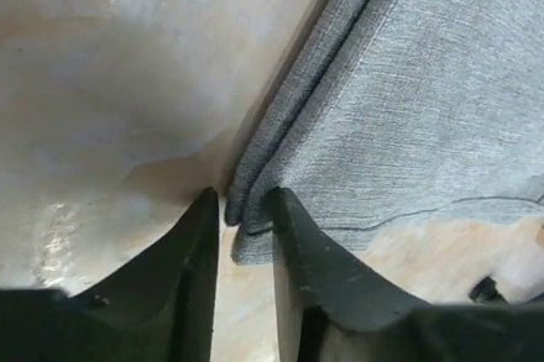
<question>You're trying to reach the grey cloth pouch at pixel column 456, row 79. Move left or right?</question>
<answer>right</answer>
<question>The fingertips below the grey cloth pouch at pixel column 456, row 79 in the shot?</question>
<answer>yes</answer>
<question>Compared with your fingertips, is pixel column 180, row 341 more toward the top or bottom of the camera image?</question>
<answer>bottom</answer>
